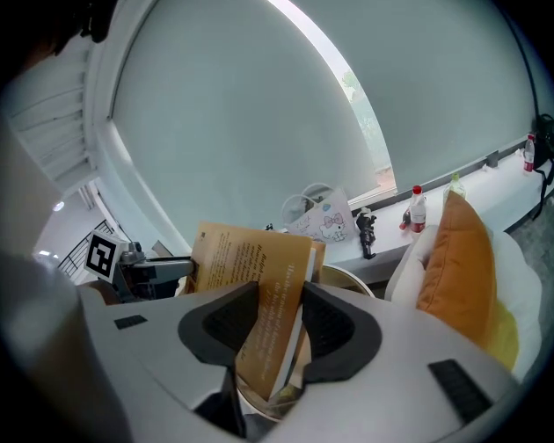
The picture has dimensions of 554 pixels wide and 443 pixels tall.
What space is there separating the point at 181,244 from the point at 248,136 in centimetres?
133.6

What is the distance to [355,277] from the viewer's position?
41.7 centimetres

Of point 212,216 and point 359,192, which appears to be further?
point 212,216

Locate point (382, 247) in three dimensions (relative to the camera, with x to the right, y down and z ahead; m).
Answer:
(0.448, 0.113, 0.475)

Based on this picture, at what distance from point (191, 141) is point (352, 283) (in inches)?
43.35

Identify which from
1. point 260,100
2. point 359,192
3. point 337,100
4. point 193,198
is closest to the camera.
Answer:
point 337,100

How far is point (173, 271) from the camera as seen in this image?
0.168 metres

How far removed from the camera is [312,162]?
1.972 ft

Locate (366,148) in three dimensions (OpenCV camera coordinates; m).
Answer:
(0.413, -0.341, 0.498)

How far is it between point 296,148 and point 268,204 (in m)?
0.366

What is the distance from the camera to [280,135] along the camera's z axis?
0.560 meters

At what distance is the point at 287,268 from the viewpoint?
0.101 metres

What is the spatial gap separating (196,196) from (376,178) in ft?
3.887

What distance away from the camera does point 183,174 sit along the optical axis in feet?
2.735

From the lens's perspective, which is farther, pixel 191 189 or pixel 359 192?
pixel 191 189

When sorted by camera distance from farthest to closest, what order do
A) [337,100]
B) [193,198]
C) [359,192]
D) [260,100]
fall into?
[193,198] > [359,192] > [260,100] > [337,100]

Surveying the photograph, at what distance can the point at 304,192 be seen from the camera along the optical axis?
69.6 cm

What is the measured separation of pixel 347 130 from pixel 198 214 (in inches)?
45.71

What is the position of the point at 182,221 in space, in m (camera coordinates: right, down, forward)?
(-0.919, 0.007, 1.148)

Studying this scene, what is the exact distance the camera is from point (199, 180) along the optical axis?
83.2 cm

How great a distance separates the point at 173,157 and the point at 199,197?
0.351m

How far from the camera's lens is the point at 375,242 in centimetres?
51.2
